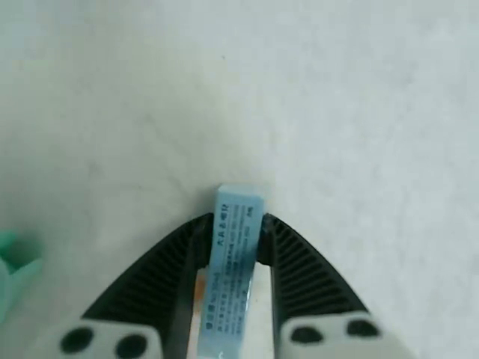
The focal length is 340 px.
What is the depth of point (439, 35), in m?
0.14
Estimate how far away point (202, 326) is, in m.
0.13
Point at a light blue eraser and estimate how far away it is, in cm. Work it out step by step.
Position in the image: (233, 258)
Endpoints: (207, 270), (252, 276)
Span in pixels = √((252 - 207)² + (276 - 270)²) = 45 px
Real span ≈ 1.7 cm
Distance = focal length × real span / span in pixels = 340 × 1.7 / 45 = 12.8 cm
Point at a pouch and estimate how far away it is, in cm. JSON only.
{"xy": [11, 261], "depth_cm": 15.0}
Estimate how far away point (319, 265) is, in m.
0.10
